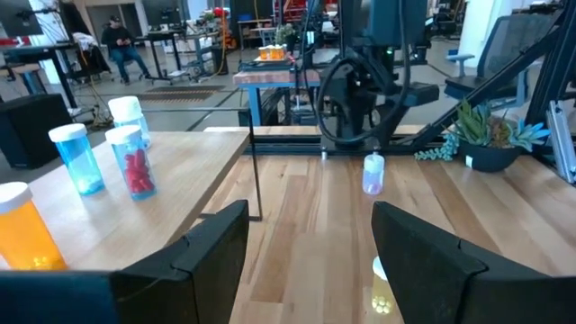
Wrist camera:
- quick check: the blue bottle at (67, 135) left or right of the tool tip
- left
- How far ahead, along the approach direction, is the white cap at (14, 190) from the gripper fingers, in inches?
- 1.9 in
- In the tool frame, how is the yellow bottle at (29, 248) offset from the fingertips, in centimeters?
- 16.3 cm to the left, 4.9 cm down, 4.5 cm forward
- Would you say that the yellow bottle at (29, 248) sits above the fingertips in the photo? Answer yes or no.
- no
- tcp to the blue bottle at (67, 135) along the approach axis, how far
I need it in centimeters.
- 14.7 cm
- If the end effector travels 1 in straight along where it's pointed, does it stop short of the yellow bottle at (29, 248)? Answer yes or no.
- yes
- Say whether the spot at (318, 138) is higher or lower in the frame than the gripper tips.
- higher
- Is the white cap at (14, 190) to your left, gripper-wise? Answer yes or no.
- yes
